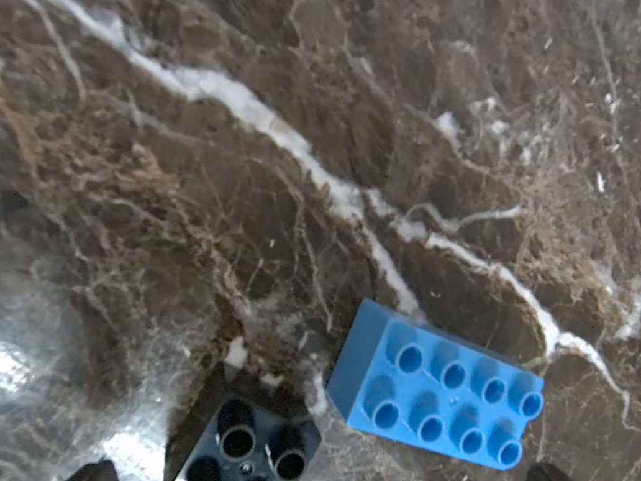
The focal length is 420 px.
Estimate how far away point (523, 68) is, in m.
0.138
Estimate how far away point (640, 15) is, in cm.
14.9
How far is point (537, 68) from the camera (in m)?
0.140
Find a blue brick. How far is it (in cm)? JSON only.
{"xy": [419, 387], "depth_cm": 12.2}
